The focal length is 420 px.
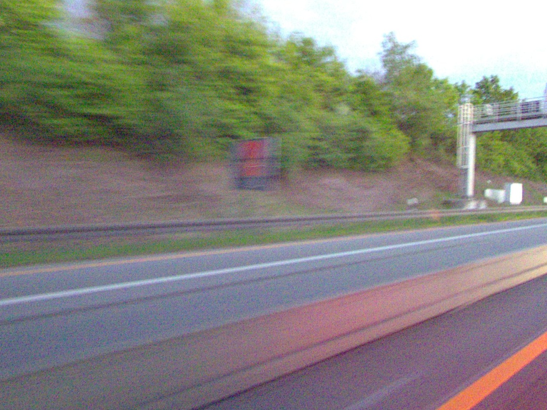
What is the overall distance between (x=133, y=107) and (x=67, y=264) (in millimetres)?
9701

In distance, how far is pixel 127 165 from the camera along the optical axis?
17.4 m

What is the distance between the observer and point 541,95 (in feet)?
93.2

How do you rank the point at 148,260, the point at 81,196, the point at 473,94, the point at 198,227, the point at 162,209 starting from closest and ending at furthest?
the point at 148,260, the point at 198,227, the point at 81,196, the point at 162,209, the point at 473,94

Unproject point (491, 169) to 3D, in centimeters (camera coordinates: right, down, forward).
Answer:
(2422, -382, 4738)

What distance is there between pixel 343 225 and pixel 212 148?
7.74 m

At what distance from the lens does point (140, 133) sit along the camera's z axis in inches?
703

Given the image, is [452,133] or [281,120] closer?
[281,120]

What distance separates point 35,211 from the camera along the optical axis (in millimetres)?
12727

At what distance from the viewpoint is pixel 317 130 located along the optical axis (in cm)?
2613

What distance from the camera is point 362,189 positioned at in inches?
1054

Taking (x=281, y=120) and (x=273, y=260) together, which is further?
(x=281, y=120)

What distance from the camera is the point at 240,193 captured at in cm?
1950

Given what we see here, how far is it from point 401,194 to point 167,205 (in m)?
18.2

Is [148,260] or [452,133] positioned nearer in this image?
[148,260]

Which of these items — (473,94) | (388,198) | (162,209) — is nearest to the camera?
(162,209)

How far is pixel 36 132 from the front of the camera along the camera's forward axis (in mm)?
15852

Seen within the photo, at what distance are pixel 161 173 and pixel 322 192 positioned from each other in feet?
31.7

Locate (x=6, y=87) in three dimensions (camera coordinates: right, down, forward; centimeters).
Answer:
(-950, -401, 1431)

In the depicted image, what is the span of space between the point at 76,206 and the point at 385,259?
1017 centimetres

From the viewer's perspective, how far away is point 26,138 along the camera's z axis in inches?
622

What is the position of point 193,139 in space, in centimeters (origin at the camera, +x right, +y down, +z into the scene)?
(-414, -327, 2131)

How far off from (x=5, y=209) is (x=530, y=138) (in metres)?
62.9
